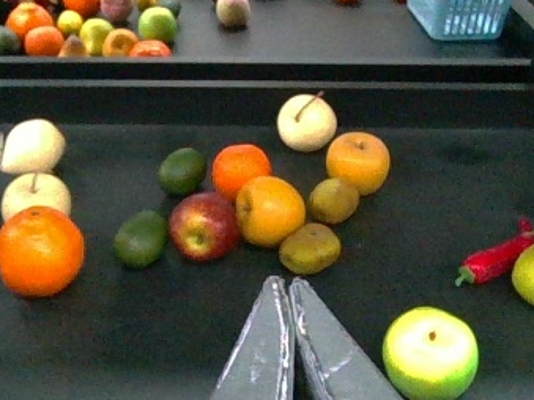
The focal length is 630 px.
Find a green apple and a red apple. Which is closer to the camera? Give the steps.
Green apple: at (430, 347), depth ≈ 55.1 cm
Red apple: at (203, 229), depth ≈ 71.0 cm
Compare the depths: 55.1 < 71.0
Closer to the camera: green apple
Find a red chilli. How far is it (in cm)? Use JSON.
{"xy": [490, 263], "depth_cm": 69.8}
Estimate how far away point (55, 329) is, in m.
0.654
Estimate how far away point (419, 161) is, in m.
0.929
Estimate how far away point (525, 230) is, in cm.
77.2
